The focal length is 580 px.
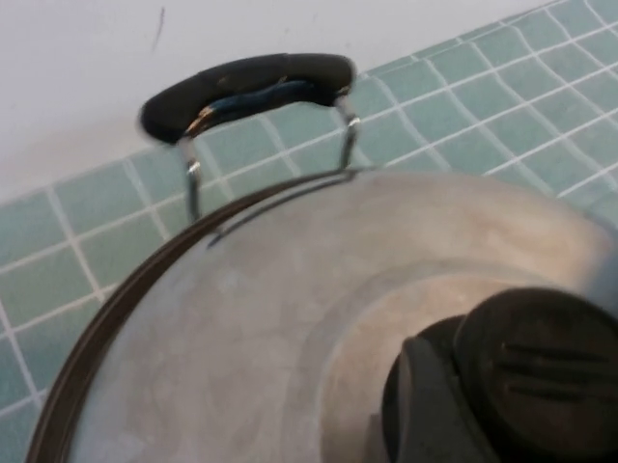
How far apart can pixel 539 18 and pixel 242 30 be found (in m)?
0.269

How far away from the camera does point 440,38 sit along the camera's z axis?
1.451 ft

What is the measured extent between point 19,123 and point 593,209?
34.8 centimetres

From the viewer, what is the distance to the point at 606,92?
43.8cm

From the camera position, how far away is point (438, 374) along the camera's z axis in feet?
0.313

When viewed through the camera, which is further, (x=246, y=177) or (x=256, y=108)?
(x=246, y=177)

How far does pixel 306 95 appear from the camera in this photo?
0.230 meters

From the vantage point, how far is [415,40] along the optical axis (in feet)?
1.405

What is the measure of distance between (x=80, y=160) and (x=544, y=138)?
1.010ft

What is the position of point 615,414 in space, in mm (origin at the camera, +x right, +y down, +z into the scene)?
(50, 28, 95)

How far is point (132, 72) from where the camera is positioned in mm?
336

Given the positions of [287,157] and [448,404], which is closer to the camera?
[448,404]

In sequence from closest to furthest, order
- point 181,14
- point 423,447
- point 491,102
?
point 423,447 → point 181,14 → point 491,102

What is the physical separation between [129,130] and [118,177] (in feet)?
0.119

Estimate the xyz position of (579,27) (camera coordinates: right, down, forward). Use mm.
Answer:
(224, -173, 479)

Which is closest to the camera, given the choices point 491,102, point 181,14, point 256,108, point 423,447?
point 423,447

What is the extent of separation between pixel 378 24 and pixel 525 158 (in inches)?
5.26

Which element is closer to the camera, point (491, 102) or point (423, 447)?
point (423, 447)

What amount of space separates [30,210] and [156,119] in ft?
0.695

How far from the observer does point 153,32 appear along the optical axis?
32.0 centimetres

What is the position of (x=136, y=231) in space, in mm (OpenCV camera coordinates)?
(-110, -5, 381)

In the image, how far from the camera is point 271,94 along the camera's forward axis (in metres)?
0.223

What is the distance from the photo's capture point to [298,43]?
373 millimetres
